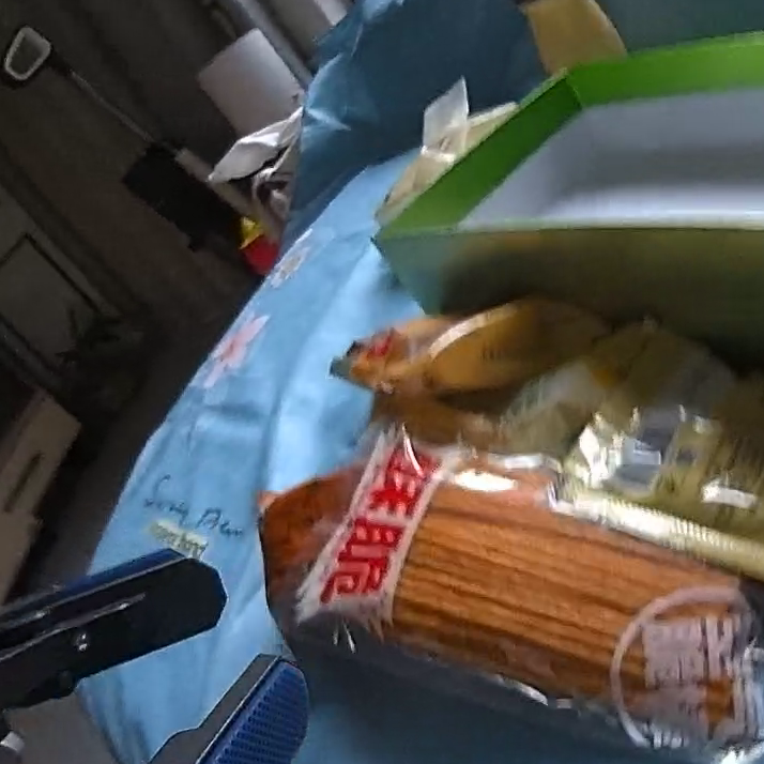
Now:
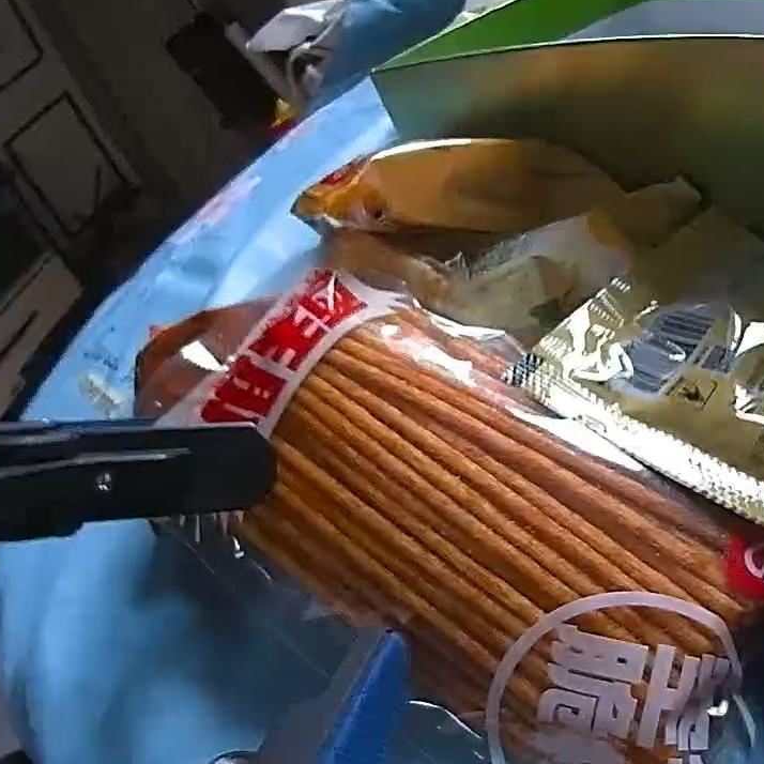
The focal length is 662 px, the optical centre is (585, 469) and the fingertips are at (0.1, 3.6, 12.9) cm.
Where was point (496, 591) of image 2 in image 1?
[594, 613]
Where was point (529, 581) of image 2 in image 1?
[613, 602]
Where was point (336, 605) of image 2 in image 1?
[479, 659]
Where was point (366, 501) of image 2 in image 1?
[486, 586]
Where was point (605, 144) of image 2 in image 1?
[580, 289]
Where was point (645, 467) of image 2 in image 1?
[651, 539]
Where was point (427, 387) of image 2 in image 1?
[503, 508]
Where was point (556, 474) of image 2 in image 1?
[599, 558]
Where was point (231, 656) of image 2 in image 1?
[414, 712]
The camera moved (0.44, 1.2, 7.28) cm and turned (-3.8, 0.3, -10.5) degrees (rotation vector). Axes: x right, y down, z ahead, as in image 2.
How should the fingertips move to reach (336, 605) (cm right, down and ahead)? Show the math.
Match in image 1: (479, 659)
Lens distortion: large, but it mostly cancels out here
Without the rotation = (479, 659) rotated by (3.8, -0.3, 10.5) degrees = (449, 590)
Disparity in x = 449 - 336 = 113 px
Pixels from centre = 449 - 585 = -136 px
Depth = (focal length * move right - pixels from centre * move ahead) / disparity = (662 * 0.44 - (-136) * 7.28) / 113 = (291.28 - (-990.08)) / 113 = 1281.36 / 113 = 11.3 cm
Right of the camera ~ -4.5 cm
Down from the camera ~ 2.5 cm
From the fingertips = (right, down, depth) - fingertips = (-4.5, 2.5, 11.3) - (0.1, 3.6, 12.9) = (-4.6, -1.1, -1.6) cm
Would closing now pinch that exact spot? maybe
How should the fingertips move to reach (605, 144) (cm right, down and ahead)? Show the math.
Match in image 1: (580, 289)
Lens distortion: too large to triangulate
Depth by eye ~ 19.2 cm
Right of the camera ~ 0.6 cm
Down from the camera ~ -10.3 cm
From the fingertips = (right, down, depth) - fingertips = (0.6, -10.3, 19.2) - (0.1, 3.6, 12.9) = (0.5, -13.9, 6.3) cm
Would closing now pinch that exact spot? no
